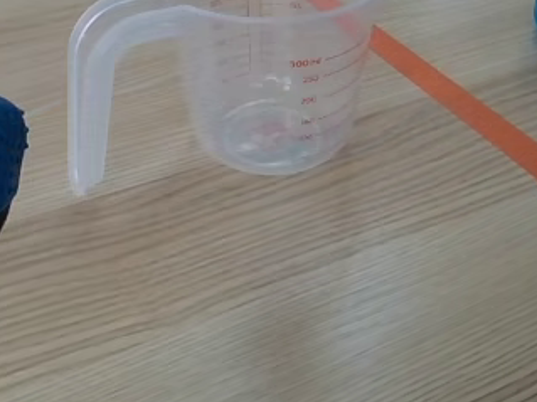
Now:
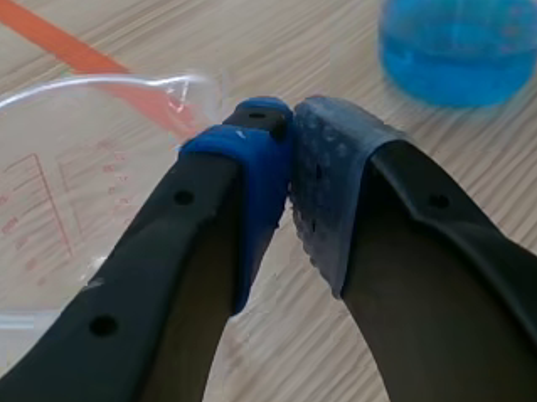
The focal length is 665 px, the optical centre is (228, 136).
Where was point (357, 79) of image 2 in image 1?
[509, 28]
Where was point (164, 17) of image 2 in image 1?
out of view
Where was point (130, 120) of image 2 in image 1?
out of view
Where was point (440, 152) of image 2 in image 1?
out of view
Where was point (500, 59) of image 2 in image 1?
out of view
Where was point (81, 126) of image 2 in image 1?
out of view
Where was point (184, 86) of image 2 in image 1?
out of view
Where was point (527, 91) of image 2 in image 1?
out of view
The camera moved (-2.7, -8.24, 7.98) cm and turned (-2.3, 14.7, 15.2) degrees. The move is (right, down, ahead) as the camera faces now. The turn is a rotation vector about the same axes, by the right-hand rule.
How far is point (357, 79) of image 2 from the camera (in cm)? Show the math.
Match in image 1: (509, 28)
Lens distortion: small
Without the rotation = (509, 28) rotated by (2.3, -14.7, -15.2) degrees = (289, -36)
Disparity in y = -36 - 79 = -115 px
Pixels from centre = -36 - 136 = -172 px
Depth = (focal length * move down - pixels from centre * move ahead) / disparity = (665 * (-8.24) - (-172) * 7.98) / (-115) = (-5479.6 - (-1372.56)) / (-115) = -4107.04 / (-115) = 35.7 cm
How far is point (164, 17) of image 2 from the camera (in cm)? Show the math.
Match in image 1: out of view, so can't triangulate
Depth by eye ~ 41.3 cm
